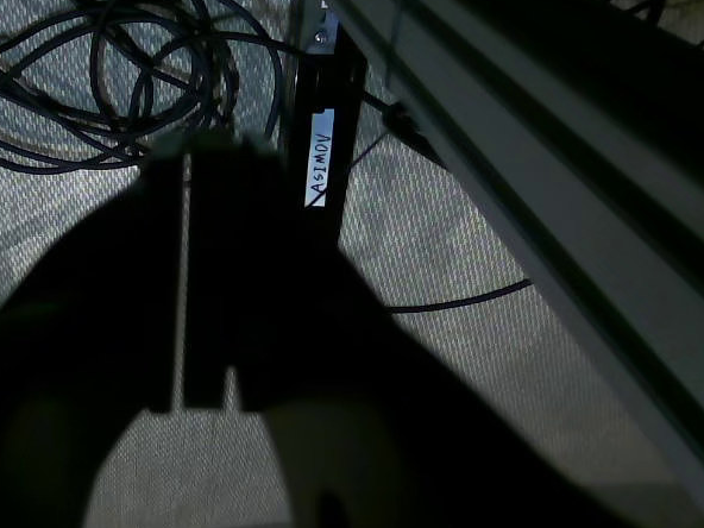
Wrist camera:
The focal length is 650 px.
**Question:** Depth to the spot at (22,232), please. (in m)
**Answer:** 0.599

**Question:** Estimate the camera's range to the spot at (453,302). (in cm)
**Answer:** 76.6

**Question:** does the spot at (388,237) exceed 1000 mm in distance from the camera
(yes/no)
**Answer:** No

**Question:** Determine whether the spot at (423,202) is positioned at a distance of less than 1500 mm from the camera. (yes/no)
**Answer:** Yes

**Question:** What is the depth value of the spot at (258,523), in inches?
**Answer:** 37.7

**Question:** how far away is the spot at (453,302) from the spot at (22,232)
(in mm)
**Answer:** 473

